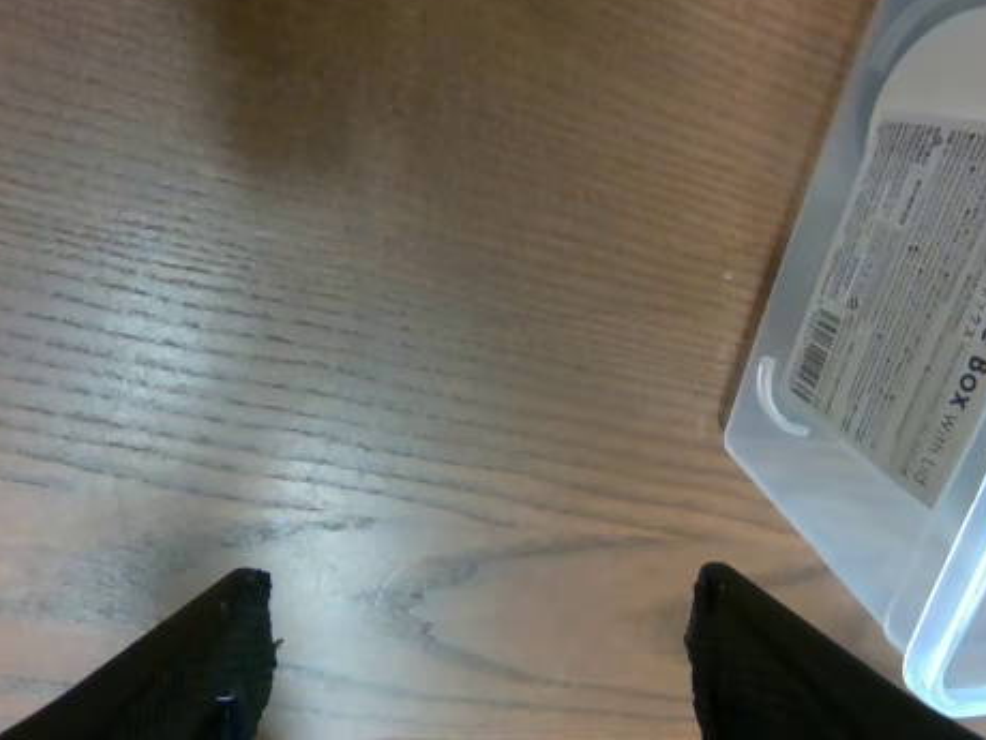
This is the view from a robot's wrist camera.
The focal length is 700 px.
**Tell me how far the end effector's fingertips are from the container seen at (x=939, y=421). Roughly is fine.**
Distance is 11 cm.

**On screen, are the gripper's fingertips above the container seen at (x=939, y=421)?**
No.

